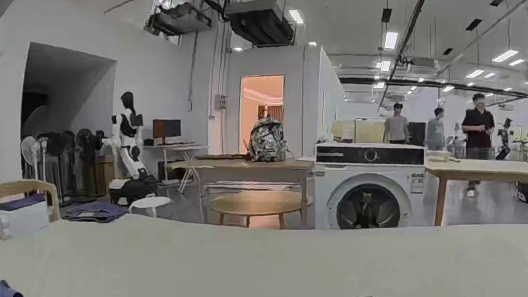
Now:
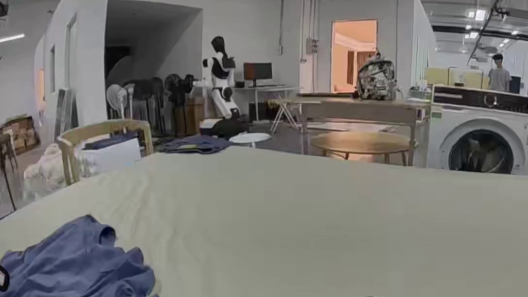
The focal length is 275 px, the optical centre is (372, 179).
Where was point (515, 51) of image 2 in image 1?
[422, 97]
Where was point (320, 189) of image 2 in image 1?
[193, 259]
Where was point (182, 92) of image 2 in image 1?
[93, 149]
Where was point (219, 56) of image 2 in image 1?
[127, 113]
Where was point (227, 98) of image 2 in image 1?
[135, 157]
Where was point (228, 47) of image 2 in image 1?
[136, 104]
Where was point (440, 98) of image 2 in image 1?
[322, 157]
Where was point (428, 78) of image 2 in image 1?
[334, 131]
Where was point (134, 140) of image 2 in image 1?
[43, 203]
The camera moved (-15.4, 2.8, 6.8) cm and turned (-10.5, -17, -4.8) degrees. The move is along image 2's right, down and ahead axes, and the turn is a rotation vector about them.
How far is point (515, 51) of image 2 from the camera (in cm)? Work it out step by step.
Match in image 1: (422, 97)
Lens distortion: too large to triangulate
Depth: about 655.6 cm
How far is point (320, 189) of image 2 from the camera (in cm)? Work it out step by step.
Match in image 1: (193, 259)
Lens distortion: too large to triangulate
Depth: about 70.3 cm
